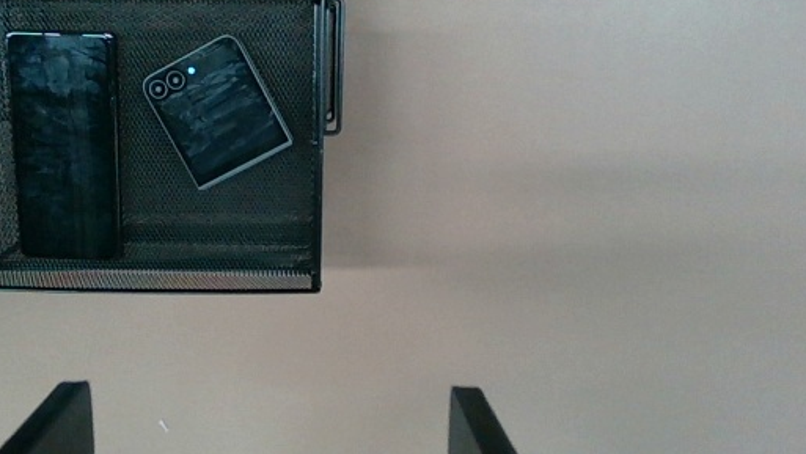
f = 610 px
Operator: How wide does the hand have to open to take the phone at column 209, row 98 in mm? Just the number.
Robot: 72
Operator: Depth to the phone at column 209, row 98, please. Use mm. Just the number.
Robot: 395
